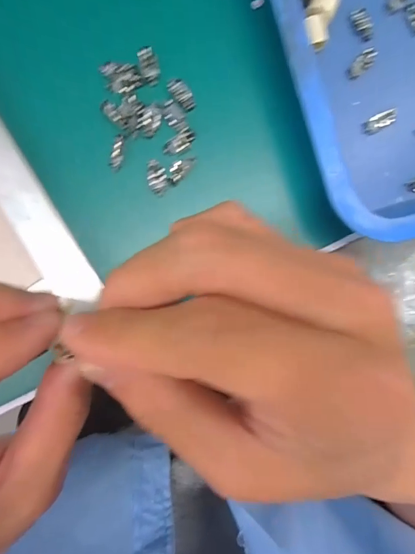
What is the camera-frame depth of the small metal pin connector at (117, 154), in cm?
26.7
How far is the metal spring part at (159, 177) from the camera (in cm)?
27.5
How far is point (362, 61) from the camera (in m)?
0.285
